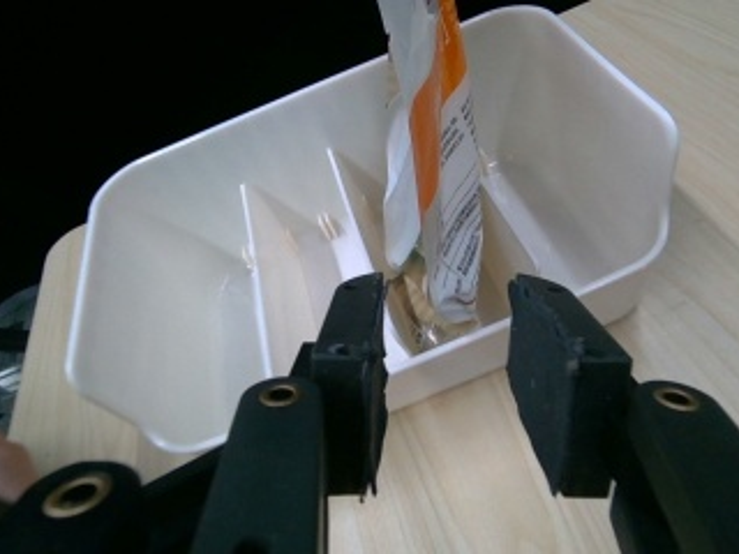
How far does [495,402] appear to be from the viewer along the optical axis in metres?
0.223

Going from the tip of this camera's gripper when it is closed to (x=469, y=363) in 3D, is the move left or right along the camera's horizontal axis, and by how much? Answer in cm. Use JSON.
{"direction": "right", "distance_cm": 2.6}

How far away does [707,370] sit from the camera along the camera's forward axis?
201 mm

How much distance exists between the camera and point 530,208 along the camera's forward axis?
11.05 inches

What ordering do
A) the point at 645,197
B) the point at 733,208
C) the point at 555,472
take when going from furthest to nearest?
the point at 733,208 > the point at 645,197 > the point at 555,472

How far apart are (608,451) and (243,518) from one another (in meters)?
0.054

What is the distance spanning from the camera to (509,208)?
286 mm

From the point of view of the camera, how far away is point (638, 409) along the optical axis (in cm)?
6.4

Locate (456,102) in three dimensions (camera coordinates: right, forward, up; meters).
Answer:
(0.035, 0.197, 0.069)

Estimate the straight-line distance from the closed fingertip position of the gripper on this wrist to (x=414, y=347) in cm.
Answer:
9.2

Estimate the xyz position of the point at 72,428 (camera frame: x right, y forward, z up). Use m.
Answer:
(-0.167, 0.293, -0.086)

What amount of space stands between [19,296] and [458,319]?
54.24 inches

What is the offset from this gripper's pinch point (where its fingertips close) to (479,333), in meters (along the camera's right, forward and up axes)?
(0.026, 0.075, -0.015)

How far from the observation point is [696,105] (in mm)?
290

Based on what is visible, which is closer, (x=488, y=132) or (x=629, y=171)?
(x=629, y=171)

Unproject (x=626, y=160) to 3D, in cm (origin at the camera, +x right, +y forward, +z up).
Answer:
(10.7, 20.1, 4.8)

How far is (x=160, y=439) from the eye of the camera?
202 mm

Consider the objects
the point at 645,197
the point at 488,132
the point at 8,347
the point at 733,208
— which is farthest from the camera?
the point at 8,347

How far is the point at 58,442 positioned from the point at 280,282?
6.40 inches

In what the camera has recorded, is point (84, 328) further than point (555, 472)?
Yes

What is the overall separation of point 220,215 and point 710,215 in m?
0.260

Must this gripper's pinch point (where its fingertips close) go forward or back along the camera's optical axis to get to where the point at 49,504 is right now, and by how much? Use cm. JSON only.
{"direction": "back", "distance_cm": 5.6}

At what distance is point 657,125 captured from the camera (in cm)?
17.3

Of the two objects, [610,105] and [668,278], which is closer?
[610,105]

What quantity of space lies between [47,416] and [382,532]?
8.62 inches

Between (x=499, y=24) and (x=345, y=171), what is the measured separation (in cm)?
10.7

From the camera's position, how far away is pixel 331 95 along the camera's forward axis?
25.1 cm
